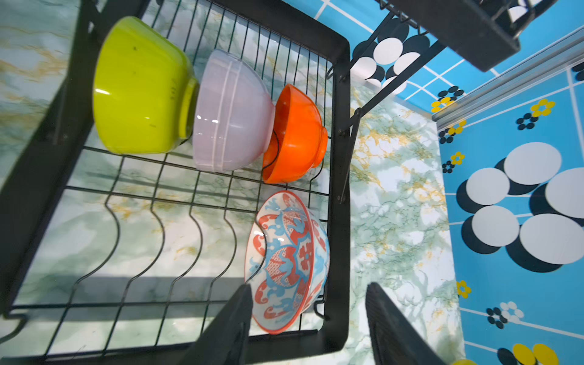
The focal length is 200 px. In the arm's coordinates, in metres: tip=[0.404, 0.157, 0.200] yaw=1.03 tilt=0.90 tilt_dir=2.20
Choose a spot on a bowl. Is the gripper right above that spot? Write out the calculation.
Bowl: pixel (234, 119)
Where the gripper would land: (237, 271)
Error right in the image ≈ -0.036 m
Error up in the image ≈ 0.120 m
Image right, in the arm's axes = (cos(yaw), sin(yaw)) = (cos(1.03), sin(1.03)) = (0.515, 0.857)
Image up, in the arm's axes = (-sin(yaw), cos(yaw)) = (-0.857, 0.515)
Move = error right * image right + error up * image up = -0.036 * (0.515, 0.857) + 0.120 * (-0.857, 0.515) = (-0.121, 0.031) m
New position = tip + move = (0.404, 0.157) + (-0.121, 0.031) = (0.283, 0.188) m
Length of the move = sqrt((-0.121)^2 + 0.031^2) = 0.125 m
Lined up (within 0.02 m)? 0.125 >= 0.02, so no
